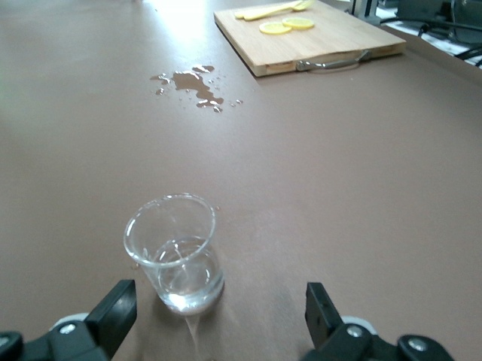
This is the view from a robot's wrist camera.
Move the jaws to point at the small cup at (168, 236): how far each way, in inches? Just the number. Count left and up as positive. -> 1.7, 0.6
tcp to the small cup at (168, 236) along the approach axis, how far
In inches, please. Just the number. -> 1.9
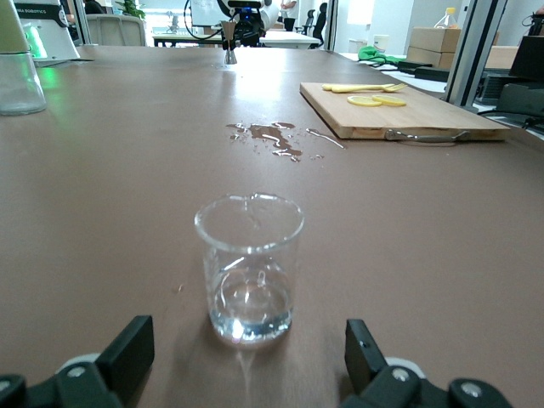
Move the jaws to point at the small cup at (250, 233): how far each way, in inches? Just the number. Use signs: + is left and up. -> 0.2, 1.4
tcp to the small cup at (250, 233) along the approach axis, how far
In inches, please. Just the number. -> 2.1
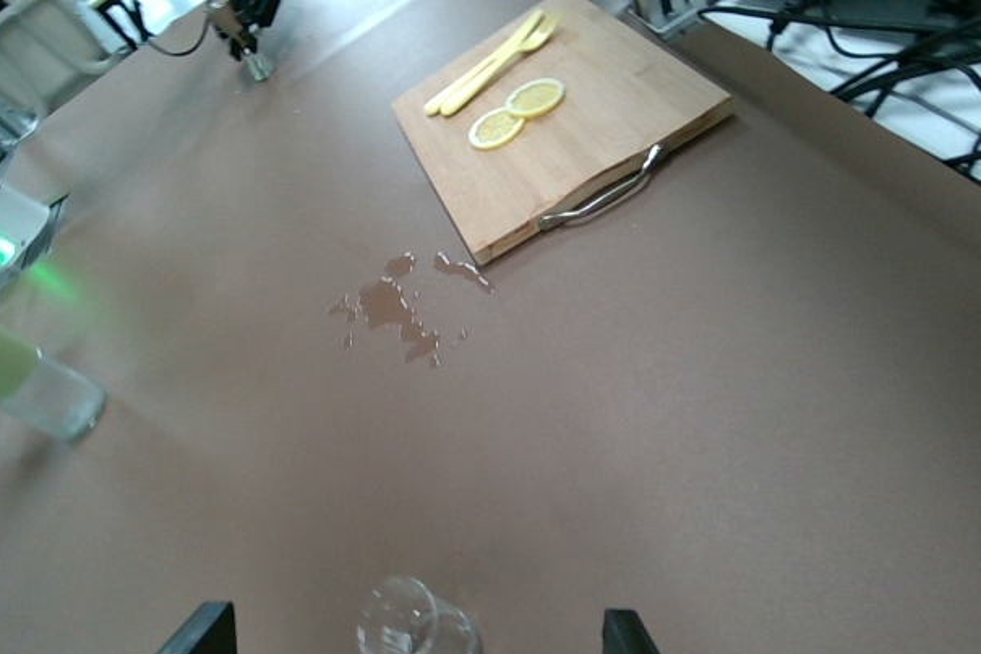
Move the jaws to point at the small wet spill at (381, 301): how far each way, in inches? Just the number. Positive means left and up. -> 2.5, 3.7
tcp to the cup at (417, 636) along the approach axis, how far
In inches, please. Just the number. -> 7.7
